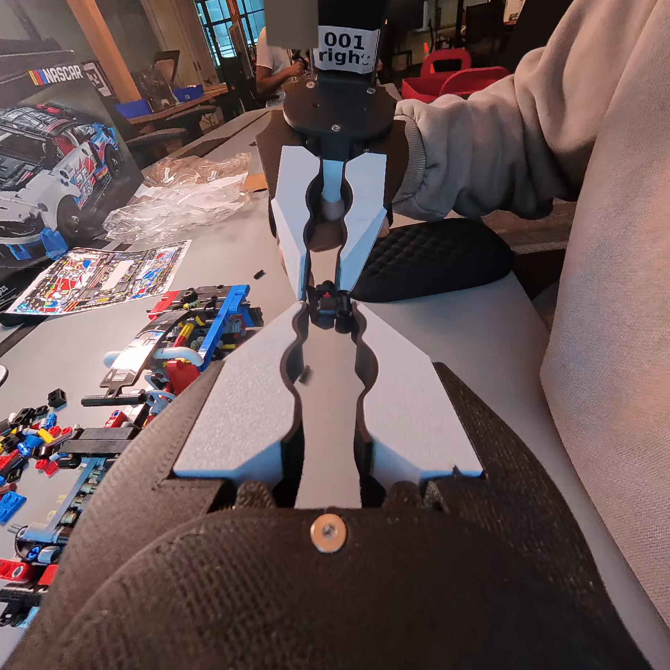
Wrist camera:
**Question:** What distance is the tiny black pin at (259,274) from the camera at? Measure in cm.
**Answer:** 37.7 cm

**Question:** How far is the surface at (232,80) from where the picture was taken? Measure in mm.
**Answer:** 2384 mm

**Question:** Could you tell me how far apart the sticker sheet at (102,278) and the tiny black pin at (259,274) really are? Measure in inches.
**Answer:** 10.4 in

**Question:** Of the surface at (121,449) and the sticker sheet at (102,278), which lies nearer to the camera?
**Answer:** the surface at (121,449)

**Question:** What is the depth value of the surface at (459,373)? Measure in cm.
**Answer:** 23.0 cm

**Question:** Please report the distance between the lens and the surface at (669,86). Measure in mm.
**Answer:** 141 mm

